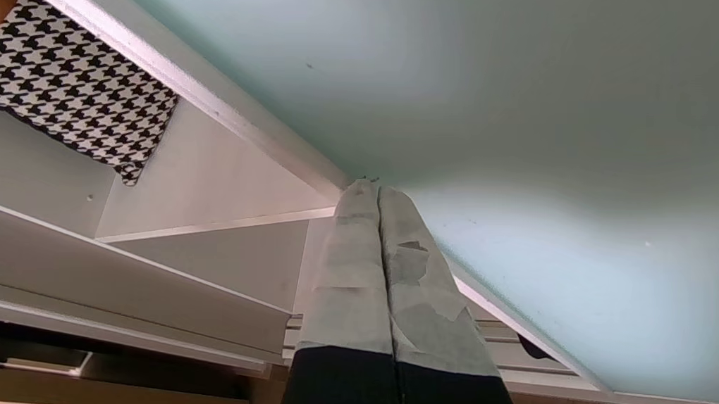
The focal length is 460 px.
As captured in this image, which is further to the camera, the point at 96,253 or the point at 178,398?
the point at 178,398

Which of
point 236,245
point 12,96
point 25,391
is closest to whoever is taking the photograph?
point 12,96

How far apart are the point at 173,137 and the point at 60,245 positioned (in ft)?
0.71

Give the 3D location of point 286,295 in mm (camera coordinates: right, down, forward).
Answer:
(-146, 189, 893)

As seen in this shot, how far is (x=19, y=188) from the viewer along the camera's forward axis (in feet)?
1.76

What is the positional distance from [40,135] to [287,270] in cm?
48.7

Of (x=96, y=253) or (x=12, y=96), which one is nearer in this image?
(x=12, y=96)

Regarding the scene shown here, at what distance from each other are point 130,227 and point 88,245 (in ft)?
0.37

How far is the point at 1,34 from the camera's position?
0.44m

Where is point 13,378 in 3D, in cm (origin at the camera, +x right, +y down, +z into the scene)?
(-50.3, 25.7, 61.3)

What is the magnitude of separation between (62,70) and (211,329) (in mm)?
469

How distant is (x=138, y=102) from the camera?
556 millimetres

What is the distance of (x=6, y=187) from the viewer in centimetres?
52.7

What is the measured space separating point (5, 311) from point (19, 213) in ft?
0.40

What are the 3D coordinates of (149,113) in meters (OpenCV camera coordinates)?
(-0.270, -0.113, 0.569)

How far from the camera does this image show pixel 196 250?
2.427ft

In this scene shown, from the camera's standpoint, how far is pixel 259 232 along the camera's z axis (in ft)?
2.80

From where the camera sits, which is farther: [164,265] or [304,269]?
[304,269]

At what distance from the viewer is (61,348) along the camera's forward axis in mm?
705

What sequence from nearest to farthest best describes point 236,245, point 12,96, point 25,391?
point 12,96, point 25,391, point 236,245

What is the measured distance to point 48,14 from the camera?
0.46 m

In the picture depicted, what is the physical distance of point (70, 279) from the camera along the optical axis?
589 millimetres

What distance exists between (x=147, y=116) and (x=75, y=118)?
82 mm
